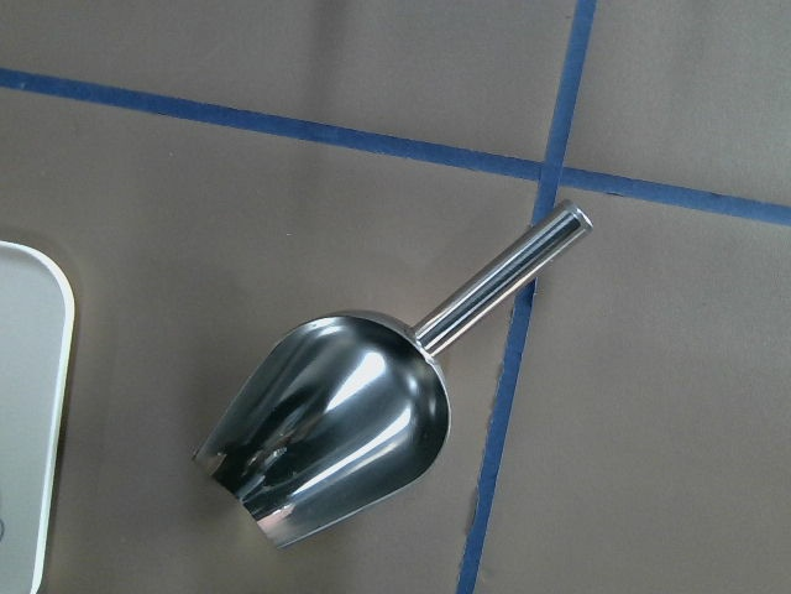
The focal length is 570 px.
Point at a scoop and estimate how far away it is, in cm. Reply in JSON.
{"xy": [339, 420], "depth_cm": 29.3}
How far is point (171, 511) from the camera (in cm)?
33.4
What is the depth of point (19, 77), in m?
0.308
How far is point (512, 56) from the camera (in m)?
0.300
